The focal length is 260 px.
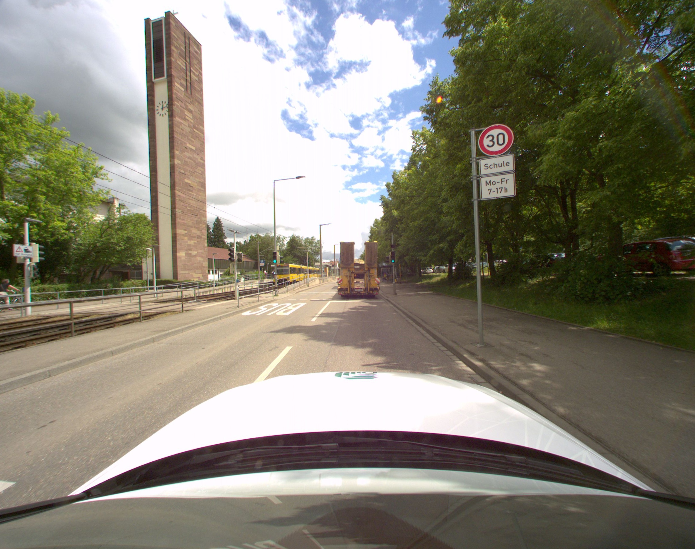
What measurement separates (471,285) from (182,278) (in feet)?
112

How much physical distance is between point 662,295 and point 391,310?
8146 millimetres

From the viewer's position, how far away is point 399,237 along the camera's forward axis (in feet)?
75.0

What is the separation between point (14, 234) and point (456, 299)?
2519 centimetres

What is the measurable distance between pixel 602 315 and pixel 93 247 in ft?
92.5

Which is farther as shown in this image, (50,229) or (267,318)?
(50,229)

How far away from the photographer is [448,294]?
49.6 ft

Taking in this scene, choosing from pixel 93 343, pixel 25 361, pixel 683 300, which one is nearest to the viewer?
pixel 25 361

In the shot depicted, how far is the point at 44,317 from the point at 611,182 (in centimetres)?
1952

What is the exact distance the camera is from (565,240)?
1195 cm

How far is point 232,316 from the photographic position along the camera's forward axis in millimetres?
9522

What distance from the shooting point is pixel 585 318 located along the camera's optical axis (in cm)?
650

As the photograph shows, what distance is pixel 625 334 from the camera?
5.28 m

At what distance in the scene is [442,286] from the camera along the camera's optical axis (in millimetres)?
19730

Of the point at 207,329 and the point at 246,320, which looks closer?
the point at 207,329

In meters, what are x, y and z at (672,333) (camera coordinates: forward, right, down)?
(4.87, 5.99, 1.12)

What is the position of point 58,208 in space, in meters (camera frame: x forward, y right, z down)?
(15.63, -17.68, -3.82)

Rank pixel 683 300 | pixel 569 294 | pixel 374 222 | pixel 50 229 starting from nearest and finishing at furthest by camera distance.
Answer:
pixel 683 300 → pixel 569 294 → pixel 50 229 → pixel 374 222

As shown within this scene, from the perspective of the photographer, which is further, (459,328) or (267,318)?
(267,318)

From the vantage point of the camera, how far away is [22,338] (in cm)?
754

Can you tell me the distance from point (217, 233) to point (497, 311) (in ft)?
233

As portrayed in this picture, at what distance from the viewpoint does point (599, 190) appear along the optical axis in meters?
5.14

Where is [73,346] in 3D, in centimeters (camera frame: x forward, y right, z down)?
(530, -568, 147)
